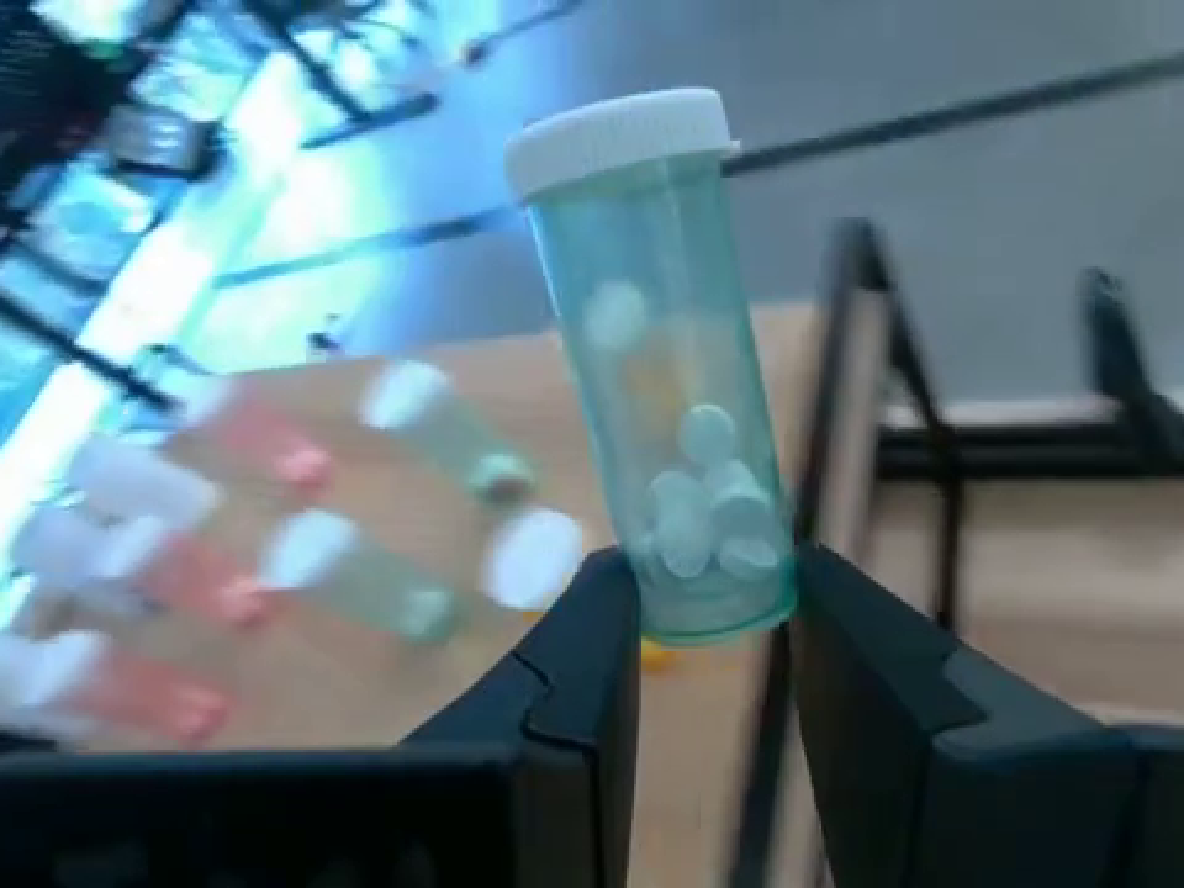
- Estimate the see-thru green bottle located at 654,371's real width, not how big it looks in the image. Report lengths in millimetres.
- Close to 23 mm.
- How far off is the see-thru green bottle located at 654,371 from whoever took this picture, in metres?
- Maybe 0.094 m.
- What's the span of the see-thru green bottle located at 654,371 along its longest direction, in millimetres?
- About 63 mm, I think.
